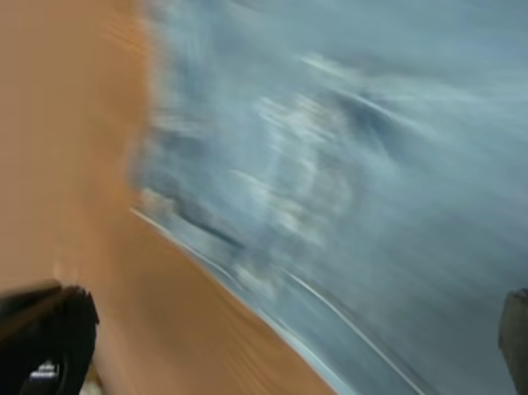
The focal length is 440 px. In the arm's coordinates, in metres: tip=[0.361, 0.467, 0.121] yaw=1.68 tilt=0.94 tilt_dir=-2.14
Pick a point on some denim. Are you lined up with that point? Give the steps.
Denim: at (437, 139)
Spot straight below the gripper: (518, 259)
Error right in the picture ≈ -0.034 m
Error up in the picture ≈ 0.053 m
Picture right, in the arm's axes = (cos(yaw), sin(yaw)) = (cos(1.68), sin(1.68)) = (-0.109, 0.994)
Picture up, in the arm's axes = (-sin(yaw), cos(yaw)) = (-0.994, -0.109)
Move = error right · picture right + error up · picture up = -0.034 · (-0.109, 0.994) + 0.053 · (-0.994, -0.109) = (-0.049, -0.040) m
Goal = tip + move = (0.361, 0.467) + (-0.049, -0.040) = (0.312, 0.427) m
Distance to move = √((-0.049)² + (-0.040)²) = 0.063 m
Lined up (within 0.02 m)? 0.063 ≥ 0.02, so no
